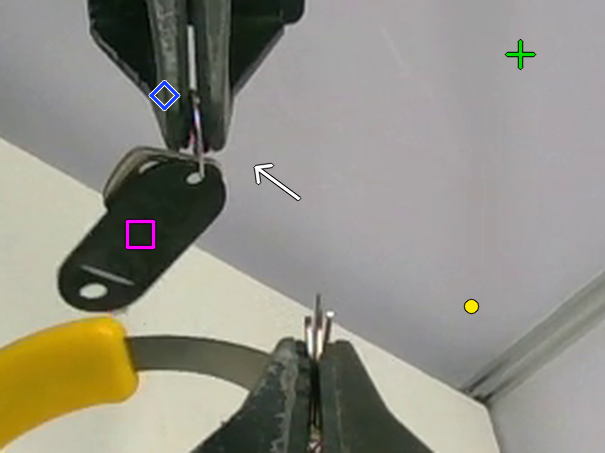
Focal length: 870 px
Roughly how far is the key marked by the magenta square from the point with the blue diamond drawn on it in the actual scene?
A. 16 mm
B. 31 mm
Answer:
B
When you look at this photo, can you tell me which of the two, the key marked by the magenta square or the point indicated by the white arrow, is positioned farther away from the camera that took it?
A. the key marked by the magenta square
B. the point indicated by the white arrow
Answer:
B
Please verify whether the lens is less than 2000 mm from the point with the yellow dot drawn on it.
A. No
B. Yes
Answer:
B
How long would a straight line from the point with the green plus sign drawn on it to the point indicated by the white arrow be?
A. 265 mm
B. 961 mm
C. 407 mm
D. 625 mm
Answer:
A
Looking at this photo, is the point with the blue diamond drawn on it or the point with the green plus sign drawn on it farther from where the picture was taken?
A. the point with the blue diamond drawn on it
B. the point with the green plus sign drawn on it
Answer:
B
